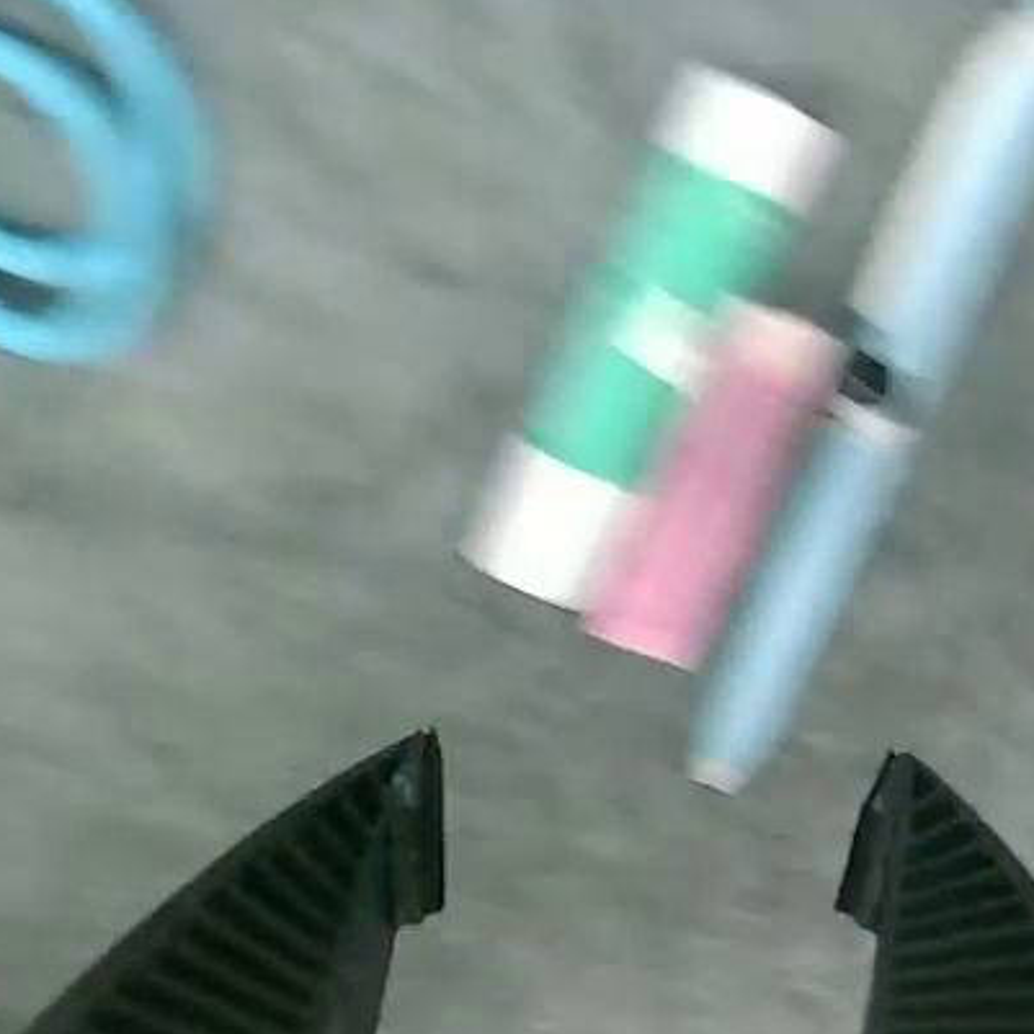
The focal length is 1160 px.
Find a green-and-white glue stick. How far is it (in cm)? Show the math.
Location: (743, 166)
Opposite edges: (524, 589), (771, 96)
Apparent span = √((771 − 524)² + (589 − 96)²) = 551 px
Real span ≈ 8.2 cm
Distance = focal length × real span ÷ apparent span = 1160 × 8.2 ÷ 551 = 17.3 cm
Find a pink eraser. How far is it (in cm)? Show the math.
Location: (692, 535)
Opposite edges: (636, 650), (797, 318)
Apparent span = √((797 − 636)² + (650 − 318)²) = 369 px
Real span ≈ 5.9 cm
Distance = focal length × real span ÷ apparent span = 1160 × 5.9 ÷ 369 = 18.5 cm
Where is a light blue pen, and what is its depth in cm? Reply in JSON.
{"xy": [1006, 109], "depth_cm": 18.1}
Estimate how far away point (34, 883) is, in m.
0.217
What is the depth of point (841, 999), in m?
0.240
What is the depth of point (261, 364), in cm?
19.0
